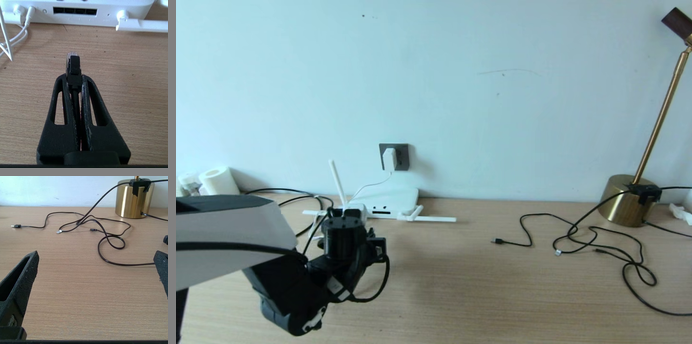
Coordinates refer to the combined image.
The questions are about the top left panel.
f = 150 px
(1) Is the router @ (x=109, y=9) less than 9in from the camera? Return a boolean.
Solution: true
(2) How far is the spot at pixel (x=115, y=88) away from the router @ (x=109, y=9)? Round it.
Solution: The segment joining the spot at pixel (x=115, y=88) and the router @ (x=109, y=9) has a length of 4in.
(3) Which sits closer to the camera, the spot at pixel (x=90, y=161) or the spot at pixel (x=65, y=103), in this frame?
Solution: Of the spot at pixel (x=65, y=103) and the spot at pixel (x=90, y=161), the one nearer the lens is the spot at pixel (x=90, y=161).
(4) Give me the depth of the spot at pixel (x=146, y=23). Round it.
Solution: Along the camera's viewing axis, the spot at pixel (x=146, y=23) is 7in out.
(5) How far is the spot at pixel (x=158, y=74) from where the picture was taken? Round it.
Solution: The spot at pixel (x=158, y=74) appears at a camera distance of 7in.
